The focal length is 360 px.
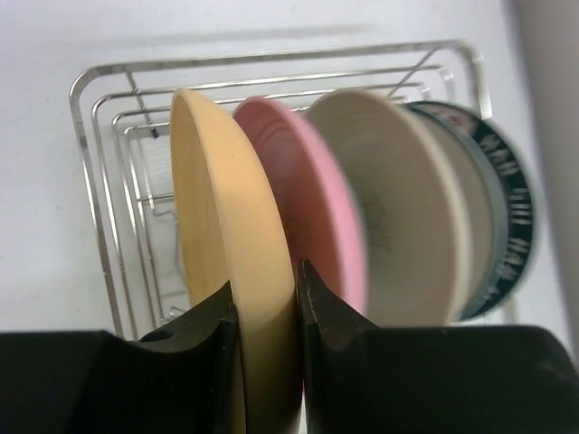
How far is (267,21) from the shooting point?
1.187 feet

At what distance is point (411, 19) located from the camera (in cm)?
40.2

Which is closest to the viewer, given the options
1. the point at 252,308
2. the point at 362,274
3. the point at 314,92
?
the point at 252,308

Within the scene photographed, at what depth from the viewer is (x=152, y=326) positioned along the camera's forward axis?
0.34 metres

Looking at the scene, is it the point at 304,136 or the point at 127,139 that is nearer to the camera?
the point at 304,136

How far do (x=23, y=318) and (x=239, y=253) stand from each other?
0.31 metres

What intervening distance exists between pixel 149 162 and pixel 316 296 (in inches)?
11.14

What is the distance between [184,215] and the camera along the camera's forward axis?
243 millimetres

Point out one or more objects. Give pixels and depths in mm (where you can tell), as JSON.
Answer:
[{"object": "large pink plate", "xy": [303, 181], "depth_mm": 187}, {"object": "rectangular silver wire dish rack", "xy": [90, 181]}, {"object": "large cream-yellow plate", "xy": [223, 208], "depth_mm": 100}]

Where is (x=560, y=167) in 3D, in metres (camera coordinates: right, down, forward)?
(0.354, -0.068, 0.465)

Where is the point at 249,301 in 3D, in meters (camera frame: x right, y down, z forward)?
(-0.011, 0.022, 0.096)

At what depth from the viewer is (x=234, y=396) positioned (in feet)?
0.25

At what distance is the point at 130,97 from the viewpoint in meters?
0.33

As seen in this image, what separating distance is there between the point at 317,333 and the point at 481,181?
0.605ft

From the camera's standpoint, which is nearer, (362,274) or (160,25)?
(362,274)

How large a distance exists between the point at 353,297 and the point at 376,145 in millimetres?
107

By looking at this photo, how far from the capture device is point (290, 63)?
367 mm

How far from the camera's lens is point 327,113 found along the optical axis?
0.857 feet
